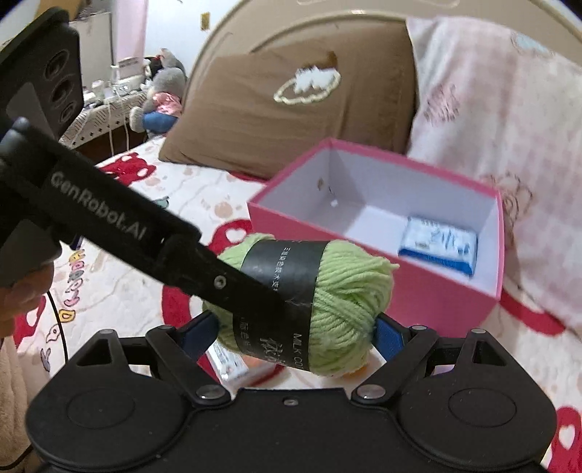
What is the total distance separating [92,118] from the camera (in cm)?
88.0

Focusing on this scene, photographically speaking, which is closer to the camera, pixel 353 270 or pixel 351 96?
pixel 353 270

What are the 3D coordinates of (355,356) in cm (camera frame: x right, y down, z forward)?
(3.1, 4.9, 12.0)

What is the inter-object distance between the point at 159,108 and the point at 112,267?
37.10 inches

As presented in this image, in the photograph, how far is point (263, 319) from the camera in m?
0.116

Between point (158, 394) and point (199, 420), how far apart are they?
0.041ft

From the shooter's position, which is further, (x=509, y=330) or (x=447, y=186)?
(x=447, y=186)

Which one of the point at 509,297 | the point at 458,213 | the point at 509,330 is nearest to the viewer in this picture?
the point at 509,330

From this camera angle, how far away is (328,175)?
448 millimetres

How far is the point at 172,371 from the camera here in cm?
6.2

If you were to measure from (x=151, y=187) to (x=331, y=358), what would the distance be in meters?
0.601

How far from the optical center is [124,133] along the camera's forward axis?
1.038 m

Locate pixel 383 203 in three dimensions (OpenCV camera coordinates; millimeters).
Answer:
(152, -79, 426)

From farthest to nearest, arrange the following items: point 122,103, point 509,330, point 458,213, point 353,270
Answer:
point 122,103 → point 458,213 → point 509,330 → point 353,270

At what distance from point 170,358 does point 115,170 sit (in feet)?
2.550

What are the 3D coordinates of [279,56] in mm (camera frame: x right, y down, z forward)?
(-25, -453, 513)

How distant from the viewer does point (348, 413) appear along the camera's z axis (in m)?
0.051

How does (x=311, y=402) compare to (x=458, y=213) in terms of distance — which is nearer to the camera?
(x=311, y=402)

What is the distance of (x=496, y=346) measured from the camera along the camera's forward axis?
0.220 ft

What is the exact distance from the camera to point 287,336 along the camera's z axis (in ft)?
0.377

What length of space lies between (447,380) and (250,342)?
0.089m

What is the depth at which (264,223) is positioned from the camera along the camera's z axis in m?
0.304

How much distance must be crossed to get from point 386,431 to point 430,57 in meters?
0.490
